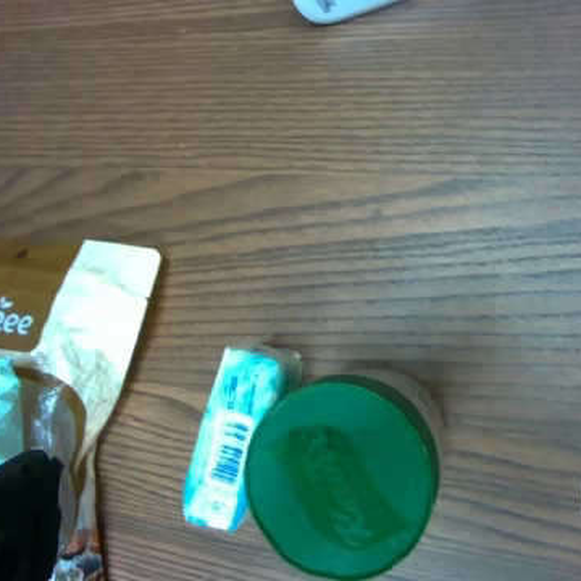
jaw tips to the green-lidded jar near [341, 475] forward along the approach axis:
6.0 centimetres.
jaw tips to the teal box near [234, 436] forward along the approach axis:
10.2 centimetres.
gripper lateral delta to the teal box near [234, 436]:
4.3 centimetres left.
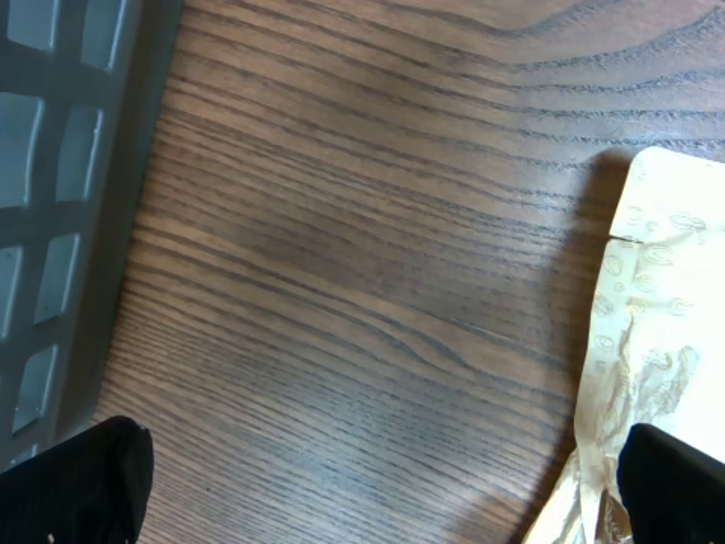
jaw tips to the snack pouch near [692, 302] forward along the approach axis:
3.9 centimetres.
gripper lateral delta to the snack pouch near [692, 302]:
8.2 centimetres right.
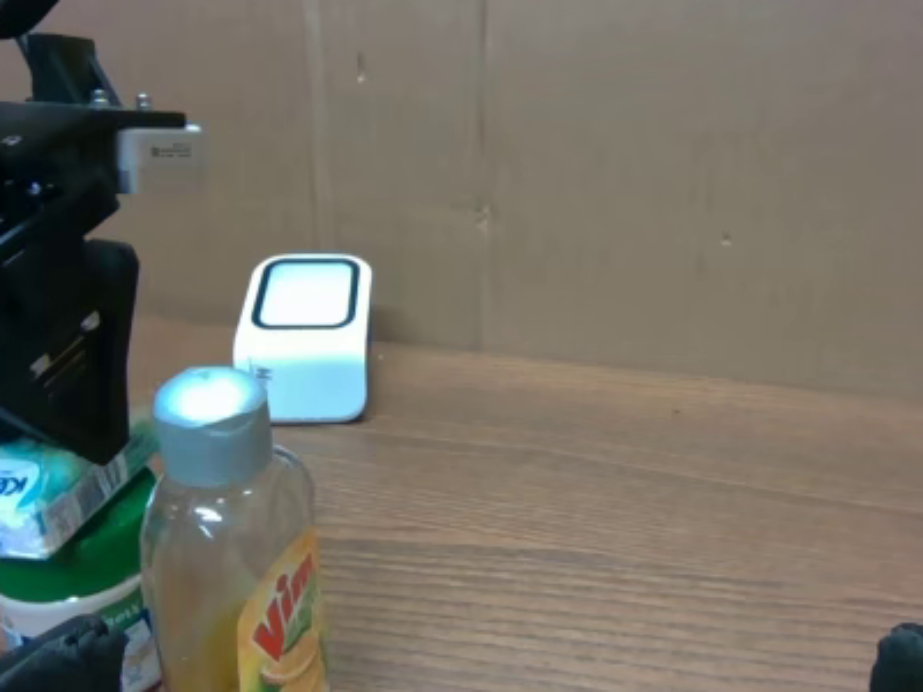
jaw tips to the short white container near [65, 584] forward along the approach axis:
14.2 centimetres.
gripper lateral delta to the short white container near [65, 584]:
16.5 centimetres left.
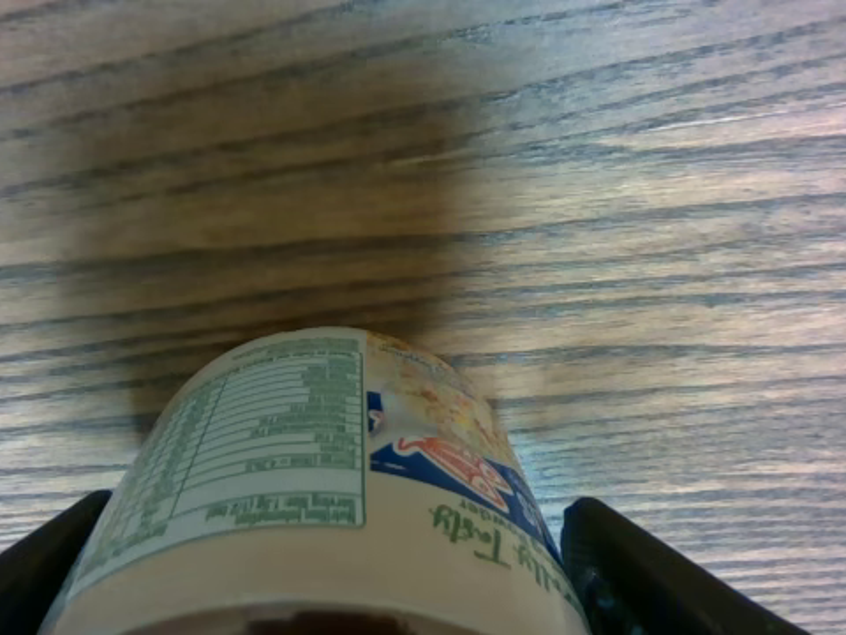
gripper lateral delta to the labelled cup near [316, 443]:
0.5 centimetres left.
